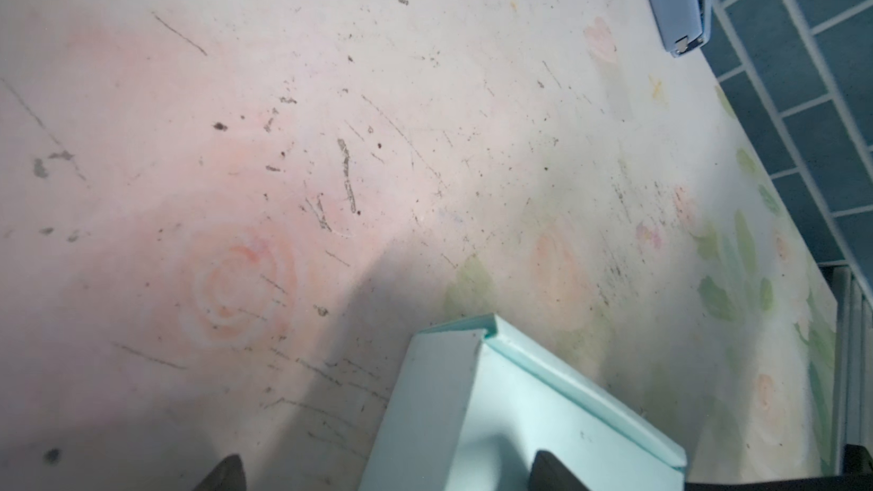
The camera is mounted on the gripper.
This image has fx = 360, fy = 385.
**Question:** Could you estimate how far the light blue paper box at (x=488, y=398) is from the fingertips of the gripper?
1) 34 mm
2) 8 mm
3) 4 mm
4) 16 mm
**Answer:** 1

